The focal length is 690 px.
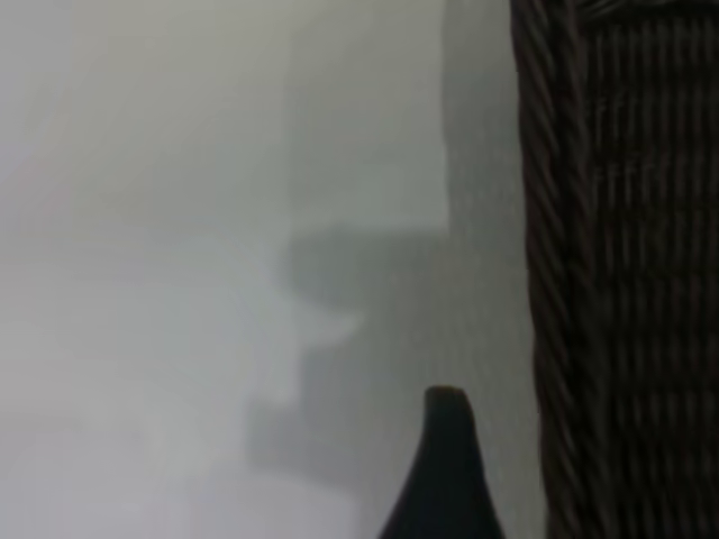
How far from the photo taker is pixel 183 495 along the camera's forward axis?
11.38 inches

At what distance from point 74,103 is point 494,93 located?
0.597 feet

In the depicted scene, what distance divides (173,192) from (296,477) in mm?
133

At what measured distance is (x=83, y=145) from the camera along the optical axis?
30.3 cm

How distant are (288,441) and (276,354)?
3.7 cm

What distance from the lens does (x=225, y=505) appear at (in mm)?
288

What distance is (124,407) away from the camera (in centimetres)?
29.3

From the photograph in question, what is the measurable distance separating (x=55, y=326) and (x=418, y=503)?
0.253 metres

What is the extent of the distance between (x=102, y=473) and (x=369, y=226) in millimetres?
153

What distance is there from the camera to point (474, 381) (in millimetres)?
286

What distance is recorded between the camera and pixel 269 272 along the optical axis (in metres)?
0.294

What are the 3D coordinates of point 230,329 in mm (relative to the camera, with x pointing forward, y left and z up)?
(293, 58, -22)

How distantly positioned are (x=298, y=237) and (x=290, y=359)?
52mm

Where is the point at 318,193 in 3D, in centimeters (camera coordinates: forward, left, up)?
(29.6, 2.1, 3.6)

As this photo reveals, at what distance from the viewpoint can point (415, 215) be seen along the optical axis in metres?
0.292

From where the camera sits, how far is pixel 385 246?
0.292 metres

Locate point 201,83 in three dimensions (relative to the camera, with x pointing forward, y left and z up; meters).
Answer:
(0.302, 0.072, 0.085)

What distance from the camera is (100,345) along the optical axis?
29.5cm
